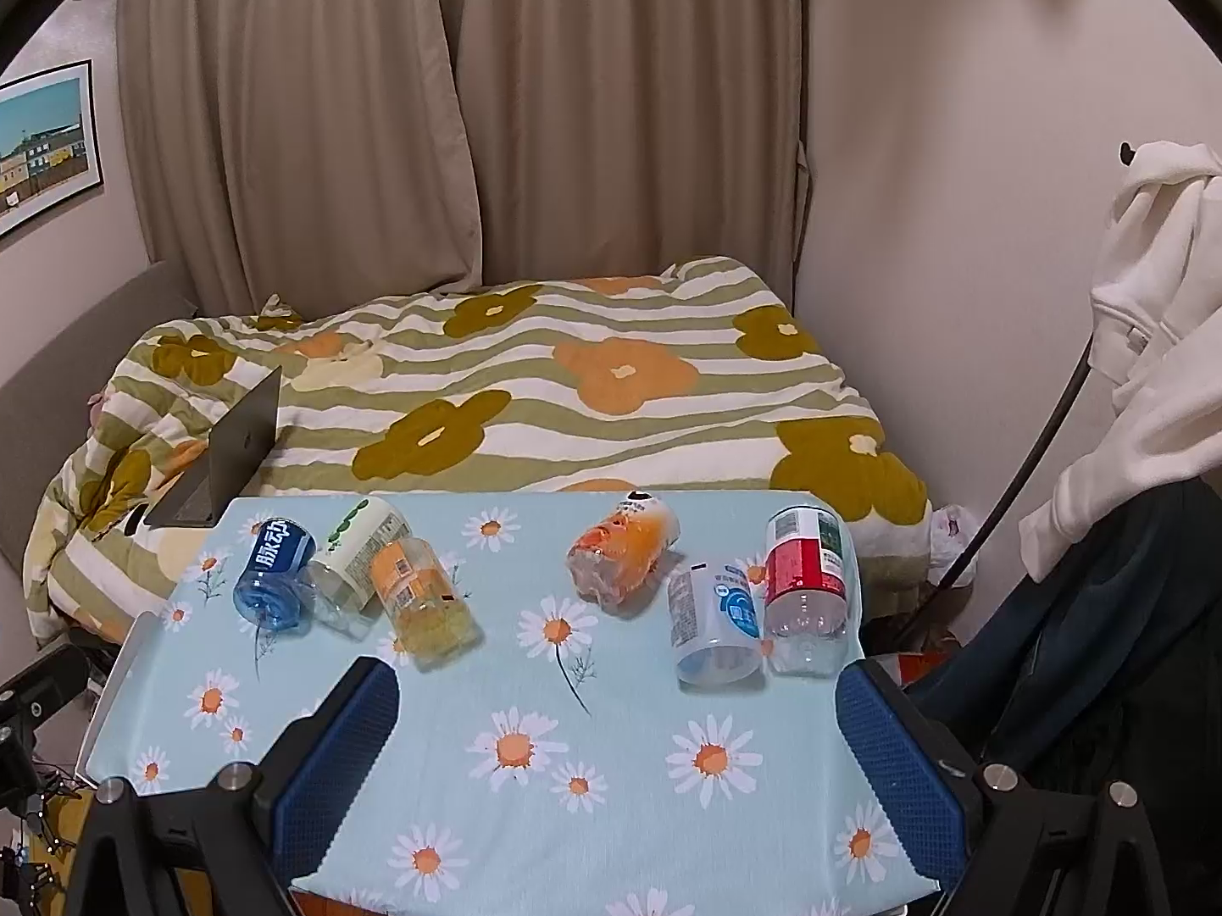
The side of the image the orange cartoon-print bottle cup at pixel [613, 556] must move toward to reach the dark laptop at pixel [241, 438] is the left.
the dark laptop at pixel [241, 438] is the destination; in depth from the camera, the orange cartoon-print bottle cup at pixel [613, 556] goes farther
